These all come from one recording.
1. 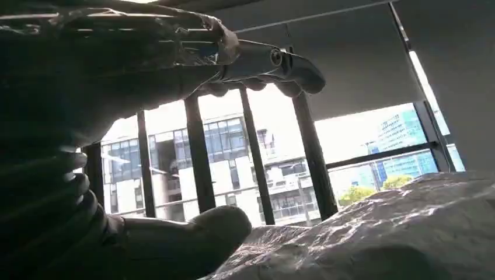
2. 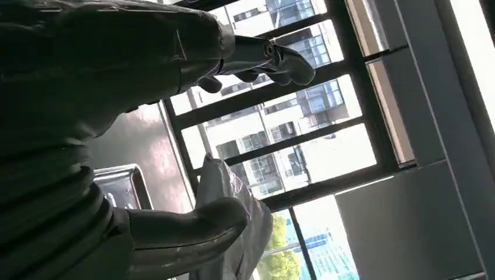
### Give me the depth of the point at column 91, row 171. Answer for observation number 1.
The range from the camera to the point at column 91, row 171 is 243 cm.

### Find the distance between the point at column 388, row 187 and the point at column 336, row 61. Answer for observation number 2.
The distance from the point at column 388, row 187 to the point at column 336, row 61 is 145 cm.

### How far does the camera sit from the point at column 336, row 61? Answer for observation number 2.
The scene depth at the point at column 336, row 61 is 267 cm.

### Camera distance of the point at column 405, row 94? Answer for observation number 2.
The distance between the camera and the point at column 405, row 94 comes out to 259 cm.

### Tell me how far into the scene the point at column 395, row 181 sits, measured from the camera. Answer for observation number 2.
From the lens, the point at column 395, row 181 is about 263 cm away.

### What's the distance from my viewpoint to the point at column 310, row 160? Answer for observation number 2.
The distance from the camera to the point at column 310, row 160 is 273 cm.

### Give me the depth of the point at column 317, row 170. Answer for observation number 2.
Relative to the camera, the point at column 317, row 170 sits at a depth of 273 cm.

